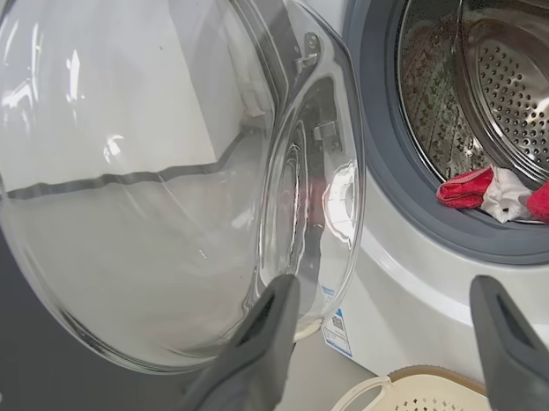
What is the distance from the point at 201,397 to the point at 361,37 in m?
0.455

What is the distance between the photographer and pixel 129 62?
0.265m

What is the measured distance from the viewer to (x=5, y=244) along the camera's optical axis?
0.708 ft

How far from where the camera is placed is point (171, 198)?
275mm

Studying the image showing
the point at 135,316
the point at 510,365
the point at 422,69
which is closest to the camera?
the point at 510,365

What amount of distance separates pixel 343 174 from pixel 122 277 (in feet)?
0.649

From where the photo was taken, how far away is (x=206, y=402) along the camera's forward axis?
7.4cm

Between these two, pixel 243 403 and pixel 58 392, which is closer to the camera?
pixel 243 403

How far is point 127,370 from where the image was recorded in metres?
0.267

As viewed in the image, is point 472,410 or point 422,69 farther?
point 422,69

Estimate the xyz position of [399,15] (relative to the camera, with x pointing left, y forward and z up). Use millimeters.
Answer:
(-141, 493, 217)

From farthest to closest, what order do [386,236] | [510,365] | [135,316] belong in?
[386,236]
[135,316]
[510,365]

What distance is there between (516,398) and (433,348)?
51.3cm

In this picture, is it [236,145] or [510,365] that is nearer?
[510,365]

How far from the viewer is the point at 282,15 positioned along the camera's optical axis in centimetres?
33.4

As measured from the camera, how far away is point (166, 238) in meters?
0.270

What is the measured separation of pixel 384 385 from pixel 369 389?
0.020 meters

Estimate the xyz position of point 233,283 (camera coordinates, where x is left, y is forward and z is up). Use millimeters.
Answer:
(28, 305, -54)

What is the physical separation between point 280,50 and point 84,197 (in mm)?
178

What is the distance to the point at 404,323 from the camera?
55.9cm

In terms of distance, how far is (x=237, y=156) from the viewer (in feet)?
1.035

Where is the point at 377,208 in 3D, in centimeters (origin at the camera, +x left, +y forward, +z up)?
(-13.0, 54.1, -0.2)

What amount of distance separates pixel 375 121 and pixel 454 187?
0.407 ft
